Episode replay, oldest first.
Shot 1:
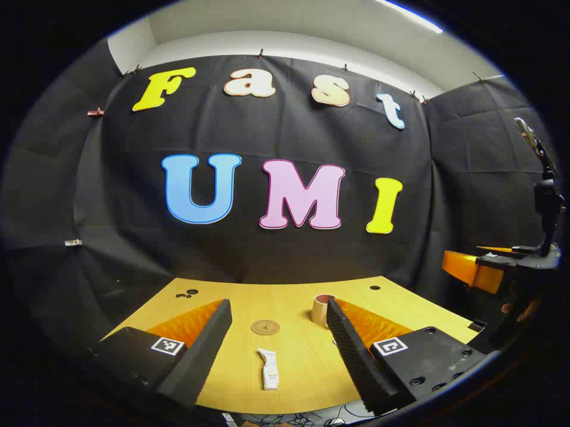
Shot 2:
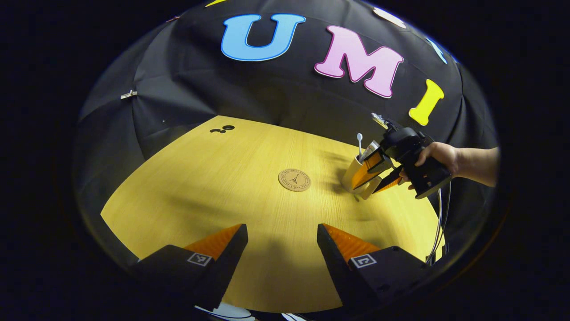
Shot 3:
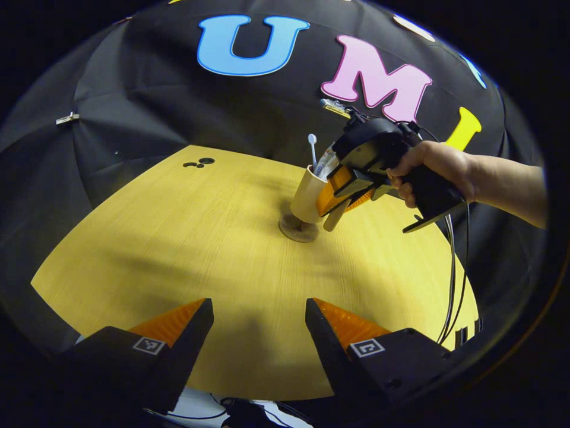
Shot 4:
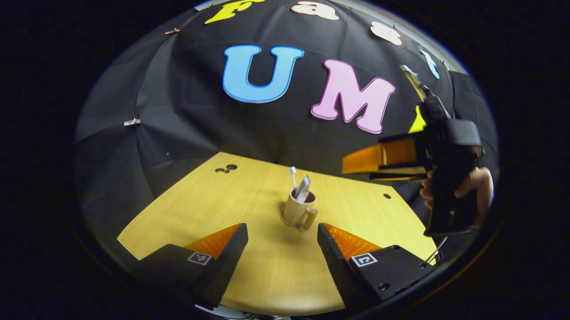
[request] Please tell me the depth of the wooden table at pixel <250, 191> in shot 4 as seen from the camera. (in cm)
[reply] It's roughly 50.1 centimeters from the lens.
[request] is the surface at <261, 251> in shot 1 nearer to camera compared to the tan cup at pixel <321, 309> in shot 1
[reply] no
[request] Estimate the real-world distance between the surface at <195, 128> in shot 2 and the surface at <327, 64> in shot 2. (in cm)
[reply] roughly 61.5 centimeters
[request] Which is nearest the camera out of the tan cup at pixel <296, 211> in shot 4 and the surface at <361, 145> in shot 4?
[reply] The tan cup at pixel <296, 211> in shot 4 is closer.
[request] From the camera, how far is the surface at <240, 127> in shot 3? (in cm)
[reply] The depth is 58.4 centimeters.
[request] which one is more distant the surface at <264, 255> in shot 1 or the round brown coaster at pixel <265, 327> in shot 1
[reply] The surface at <264, 255> in shot 1 is further away.
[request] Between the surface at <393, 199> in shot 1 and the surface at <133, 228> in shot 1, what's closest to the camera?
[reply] The surface at <133, 228> in shot 1 is nearer the lens.
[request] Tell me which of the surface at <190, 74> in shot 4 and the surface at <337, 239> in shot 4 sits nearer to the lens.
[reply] I'd say the surface at <337, 239> in shot 4.
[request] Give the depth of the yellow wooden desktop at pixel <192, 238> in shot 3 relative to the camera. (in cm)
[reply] Its depth is about 30.0 centimeters.
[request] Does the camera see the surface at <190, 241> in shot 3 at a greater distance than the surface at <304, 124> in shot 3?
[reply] no
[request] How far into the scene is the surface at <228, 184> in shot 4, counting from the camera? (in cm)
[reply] The depth is 50.6 centimeters.
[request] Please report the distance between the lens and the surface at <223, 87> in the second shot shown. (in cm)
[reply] Roughly 51.4 centimeters from the viewpoint.
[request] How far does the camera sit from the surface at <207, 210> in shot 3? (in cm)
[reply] About 37.4 centimeters.
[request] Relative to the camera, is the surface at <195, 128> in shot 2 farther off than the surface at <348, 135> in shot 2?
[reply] no
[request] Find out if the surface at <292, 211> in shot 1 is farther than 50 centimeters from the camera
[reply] yes
